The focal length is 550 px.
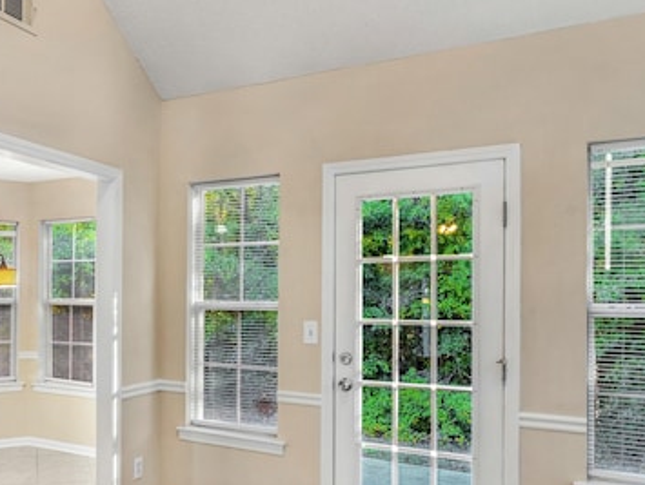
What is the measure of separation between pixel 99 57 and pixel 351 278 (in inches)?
73.0

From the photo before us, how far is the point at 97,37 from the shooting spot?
3052 mm

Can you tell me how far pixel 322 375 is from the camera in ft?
9.78

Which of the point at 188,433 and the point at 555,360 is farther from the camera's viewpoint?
the point at 188,433

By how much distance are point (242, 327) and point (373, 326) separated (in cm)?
82

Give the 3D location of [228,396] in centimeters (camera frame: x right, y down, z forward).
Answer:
(-58, 95, 325)

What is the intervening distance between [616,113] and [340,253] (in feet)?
4.57

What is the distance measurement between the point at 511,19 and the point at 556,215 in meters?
0.94

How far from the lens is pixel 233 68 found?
10.7 feet

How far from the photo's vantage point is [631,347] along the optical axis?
258cm

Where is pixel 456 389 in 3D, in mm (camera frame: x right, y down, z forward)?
(658, 741, 2760)

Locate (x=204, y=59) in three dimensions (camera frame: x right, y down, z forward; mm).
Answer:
(-700, -1051, 3272)

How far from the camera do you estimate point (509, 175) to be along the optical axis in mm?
2774

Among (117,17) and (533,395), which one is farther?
(117,17)

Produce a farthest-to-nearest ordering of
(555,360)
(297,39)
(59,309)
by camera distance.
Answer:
(59,309)
(297,39)
(555,360)

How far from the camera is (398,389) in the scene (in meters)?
2.85

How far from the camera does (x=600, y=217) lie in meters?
2.68

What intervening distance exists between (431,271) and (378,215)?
1.34 feet

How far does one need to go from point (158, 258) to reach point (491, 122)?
2064 millimetres

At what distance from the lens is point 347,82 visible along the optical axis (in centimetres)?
313

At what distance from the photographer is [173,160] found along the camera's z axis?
11.4 feet

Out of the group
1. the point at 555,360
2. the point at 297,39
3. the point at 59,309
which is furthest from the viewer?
the point at 59,309
